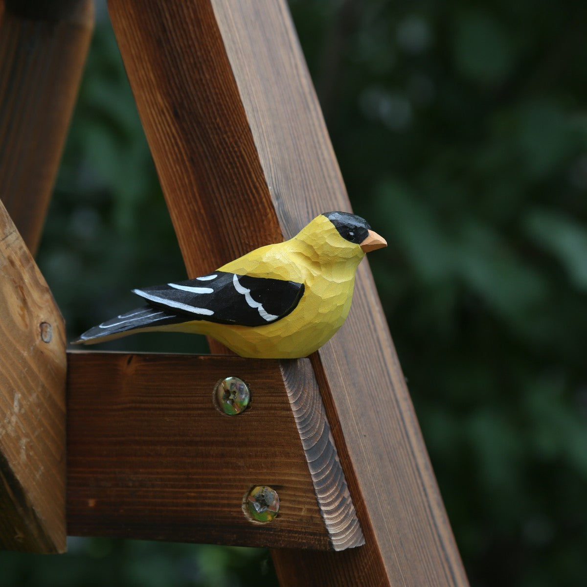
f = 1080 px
Question: The point at (199,152) — depth? Round it.
Answer: 48cm.

Question: The screw at pixel (232,395) — depth? Round it.
Answer: 45cm.

Question: The carved wooden bird figurine — depth? Round it.
Answer: 43cm.

Question: The point at (177,445) — depth? Round it.
Answer: 46cm.

Question: The point at (221,386) — depth? Round it.
Answer: 45cm.

